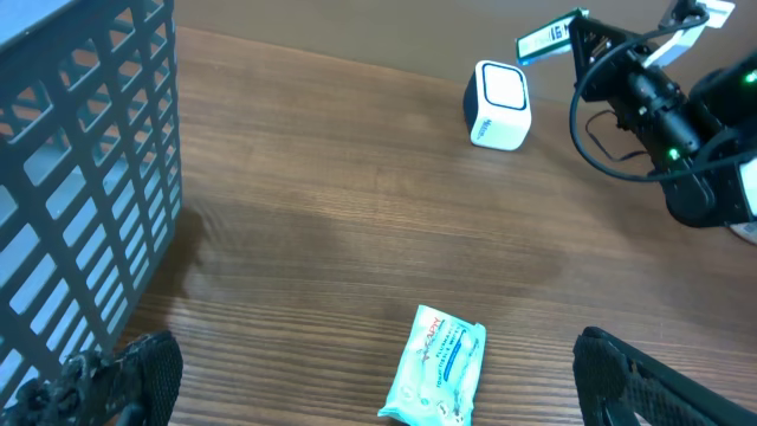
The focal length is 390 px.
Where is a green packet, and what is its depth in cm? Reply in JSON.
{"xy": [545, 43], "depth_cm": 47.8}
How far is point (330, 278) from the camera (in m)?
0.40
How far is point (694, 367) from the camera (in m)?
0.42
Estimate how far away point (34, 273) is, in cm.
18.9
